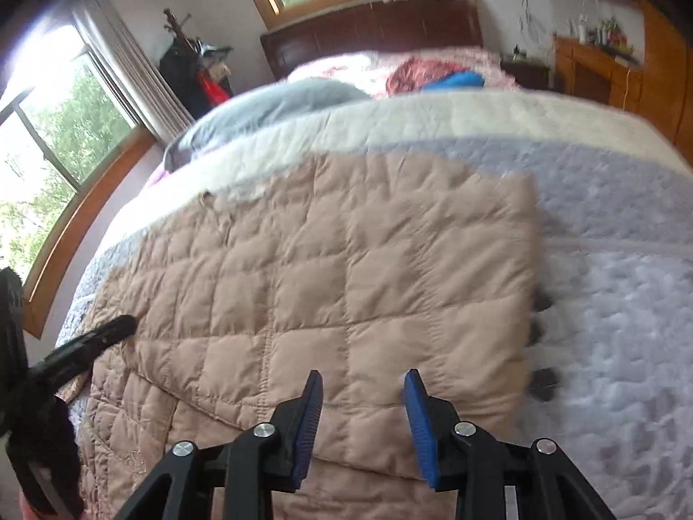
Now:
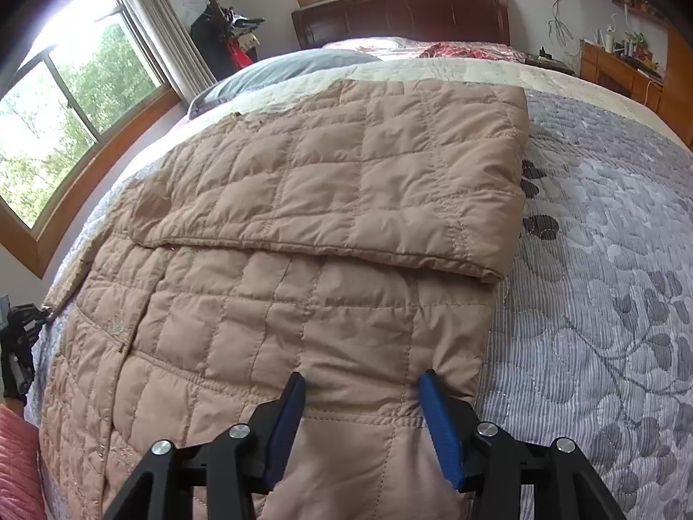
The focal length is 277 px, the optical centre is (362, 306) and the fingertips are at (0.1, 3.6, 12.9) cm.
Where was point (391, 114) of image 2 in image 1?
[376, 241]
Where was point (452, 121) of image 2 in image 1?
[451, 264]
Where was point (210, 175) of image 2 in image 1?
[189, 317]
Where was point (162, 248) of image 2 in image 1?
[159, 390]
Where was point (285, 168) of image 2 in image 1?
[267, 331]
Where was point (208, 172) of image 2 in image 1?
[184, 307]
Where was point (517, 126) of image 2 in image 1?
[529, 265]
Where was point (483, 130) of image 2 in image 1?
[488, 284]
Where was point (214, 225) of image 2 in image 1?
[207, 398]
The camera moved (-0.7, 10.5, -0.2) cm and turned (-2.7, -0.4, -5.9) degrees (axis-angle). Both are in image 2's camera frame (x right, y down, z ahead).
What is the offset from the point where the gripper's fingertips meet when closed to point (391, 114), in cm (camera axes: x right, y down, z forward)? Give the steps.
In image 1: (376, 241)
Lens distortion: too large to triangulate
Estimated depth: about 17.6 cm
Right of the camera: about 2.2 cm
Down from the camera: about -14.8 cm
Offset = (right, down, depth) - fingertips = (2.2, -14.8, 17.6) - (0.1, 3.6, 12.9) = (2.1, -18.4, 4.7) cm
If I closed now, would that point be between the fingertips? no
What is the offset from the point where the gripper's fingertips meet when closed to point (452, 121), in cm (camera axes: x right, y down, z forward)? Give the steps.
In image 1: (451, 264)
Lens distortion: too large to triangulate
Estimated depth: about 15.4 cm
Right of the camera: about 6.3 cm
Down from the camera: about -12.9 cm
Offset = (right, down, depth) - fingertips = (6.3, -12.9, 15.4) - (0.1, 3.6, 12.9) = (6.2, -16.5, 2.5) cm
If I closed now, would that point be between the fingertips? no
